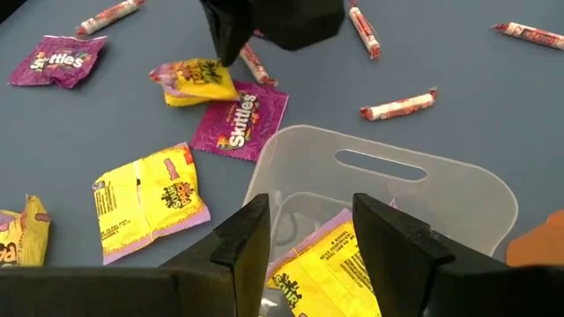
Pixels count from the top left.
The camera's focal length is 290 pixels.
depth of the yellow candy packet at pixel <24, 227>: 19.9 centimetres
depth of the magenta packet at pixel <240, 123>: 26.1 centimetres
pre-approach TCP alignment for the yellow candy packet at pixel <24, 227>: 19.3 centimetres left and 5.7 centimetres down
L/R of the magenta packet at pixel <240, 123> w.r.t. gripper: left
